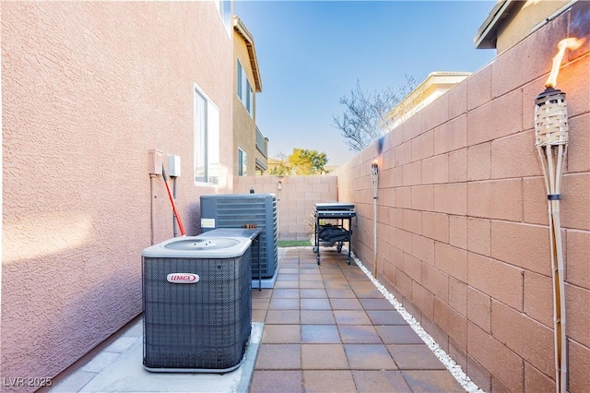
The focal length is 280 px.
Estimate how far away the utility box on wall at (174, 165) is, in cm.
317.2
